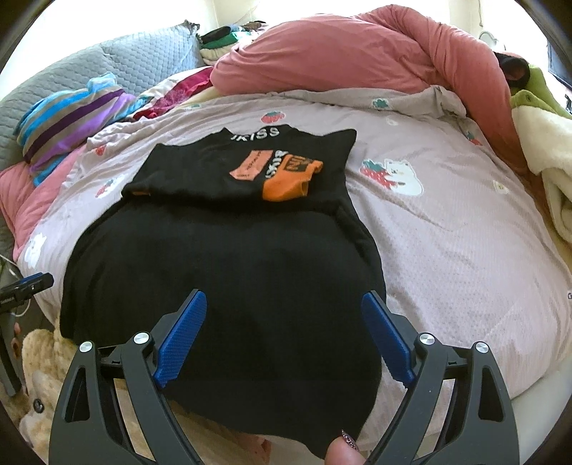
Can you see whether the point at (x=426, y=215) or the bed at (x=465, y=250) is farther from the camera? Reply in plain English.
The point at (x=426, y=215) is further.
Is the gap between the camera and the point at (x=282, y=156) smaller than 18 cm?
Nope
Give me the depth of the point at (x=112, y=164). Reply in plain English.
I'd estimate 44.5 cm.
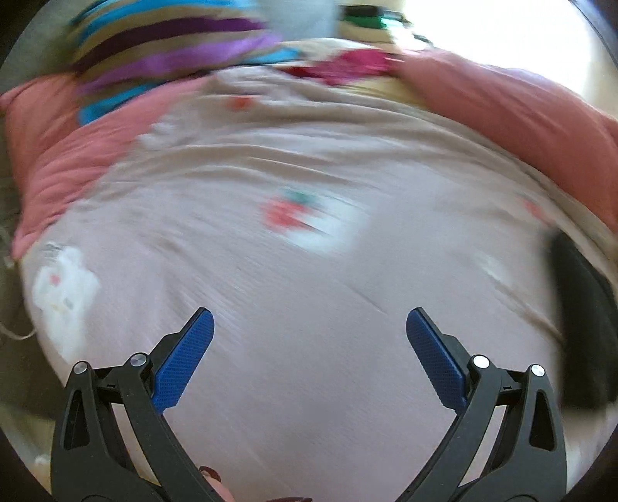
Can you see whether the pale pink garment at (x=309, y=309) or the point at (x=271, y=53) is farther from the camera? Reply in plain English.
The point at (x=271, y=53) is further.
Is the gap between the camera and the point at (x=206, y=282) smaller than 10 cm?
Nope
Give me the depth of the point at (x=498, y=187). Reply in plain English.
I'd estimate 29.6 cm.
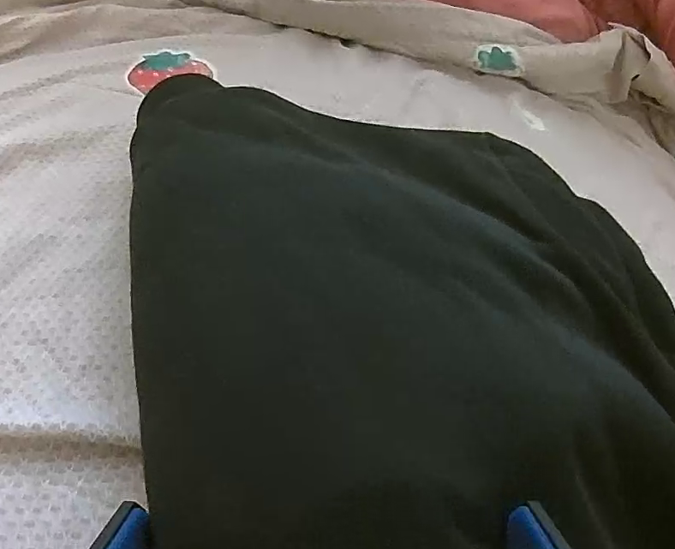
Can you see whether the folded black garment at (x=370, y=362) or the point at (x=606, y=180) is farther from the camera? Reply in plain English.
The point at (x=606, y=180) is further.
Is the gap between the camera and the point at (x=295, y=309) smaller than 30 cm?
Yep
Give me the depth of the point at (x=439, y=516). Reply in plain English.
I'd estimate 9.8 cm.
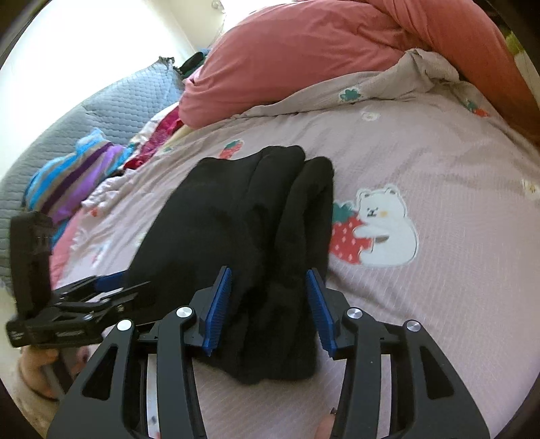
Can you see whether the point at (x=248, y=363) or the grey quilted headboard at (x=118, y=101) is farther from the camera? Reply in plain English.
The grey quilted headboard at (x=118, y=101) is further.
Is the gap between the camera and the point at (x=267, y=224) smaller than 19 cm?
Yep
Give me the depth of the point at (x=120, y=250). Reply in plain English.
I'd estimate 33.9 cm.
